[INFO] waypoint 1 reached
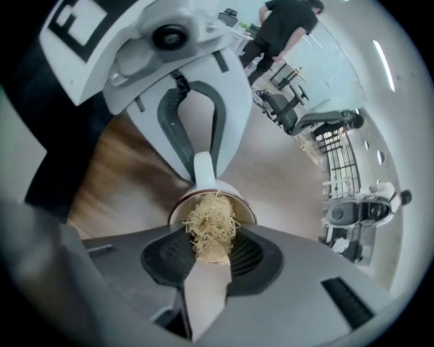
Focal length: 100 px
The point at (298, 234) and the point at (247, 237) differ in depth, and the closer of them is the point at (247, 237).
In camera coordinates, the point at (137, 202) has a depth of 14.0 cm.
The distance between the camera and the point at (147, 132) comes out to 8.2 cm.
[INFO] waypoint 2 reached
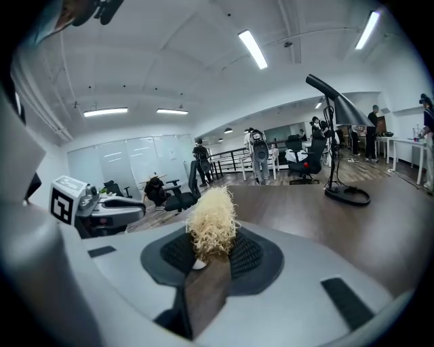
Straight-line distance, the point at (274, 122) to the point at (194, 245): 504.6 cm.
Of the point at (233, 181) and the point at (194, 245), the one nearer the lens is the point at (194, 245).
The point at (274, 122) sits 384.4 cm from the camera.
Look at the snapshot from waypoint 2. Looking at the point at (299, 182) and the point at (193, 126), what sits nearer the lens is the point at (299, 182).
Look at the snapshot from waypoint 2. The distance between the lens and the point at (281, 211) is 34.4 cm.
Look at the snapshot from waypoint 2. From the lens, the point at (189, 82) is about 280.3 cm away.
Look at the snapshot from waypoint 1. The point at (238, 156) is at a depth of 22.4 cm.
